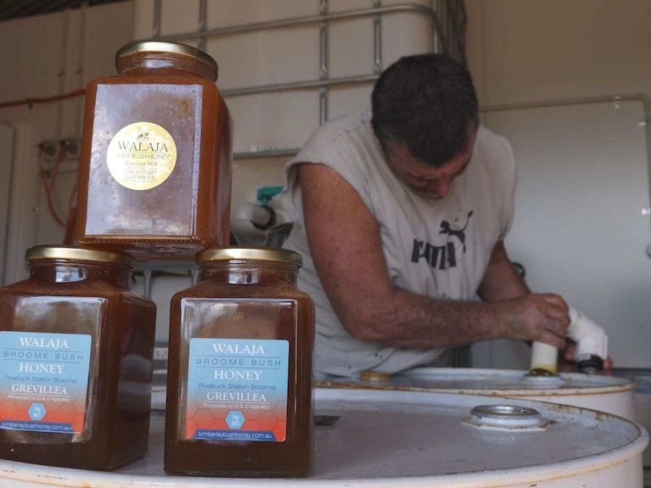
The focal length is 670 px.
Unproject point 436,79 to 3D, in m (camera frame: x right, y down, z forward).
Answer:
(0.20, -0.30, 1.21)

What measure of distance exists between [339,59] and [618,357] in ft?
4.32

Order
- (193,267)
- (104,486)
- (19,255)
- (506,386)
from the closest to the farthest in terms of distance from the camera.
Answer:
(104,486), (193,267), (506,386), (19,255)

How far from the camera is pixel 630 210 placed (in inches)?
86.7

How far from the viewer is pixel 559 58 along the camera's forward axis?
2336 millimetres

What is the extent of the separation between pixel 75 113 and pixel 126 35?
1.33 feet

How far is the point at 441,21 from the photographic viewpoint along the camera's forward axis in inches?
79.5

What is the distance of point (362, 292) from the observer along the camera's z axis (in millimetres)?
1225

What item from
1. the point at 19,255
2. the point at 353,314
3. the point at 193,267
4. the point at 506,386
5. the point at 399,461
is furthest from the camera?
the point at 19,255

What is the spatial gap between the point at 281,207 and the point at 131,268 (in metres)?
1.28

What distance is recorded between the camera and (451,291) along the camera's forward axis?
1387 millimetres

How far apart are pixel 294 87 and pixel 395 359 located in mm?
922

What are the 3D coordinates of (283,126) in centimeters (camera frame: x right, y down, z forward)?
(-12, -34, 192)

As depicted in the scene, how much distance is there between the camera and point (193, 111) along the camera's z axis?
0.46 meters

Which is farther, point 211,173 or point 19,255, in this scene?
point 19,255

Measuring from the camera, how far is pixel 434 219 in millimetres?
1373

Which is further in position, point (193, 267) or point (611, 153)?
point (611, 153)

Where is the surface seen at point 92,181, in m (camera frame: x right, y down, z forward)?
(-0.16, -0.04, 0.46)

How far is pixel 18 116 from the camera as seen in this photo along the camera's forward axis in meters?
3.02

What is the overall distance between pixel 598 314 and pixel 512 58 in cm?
95

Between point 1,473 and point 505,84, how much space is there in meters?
2.28

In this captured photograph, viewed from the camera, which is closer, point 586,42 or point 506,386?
point 506,386

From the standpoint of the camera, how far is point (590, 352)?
1348 mm
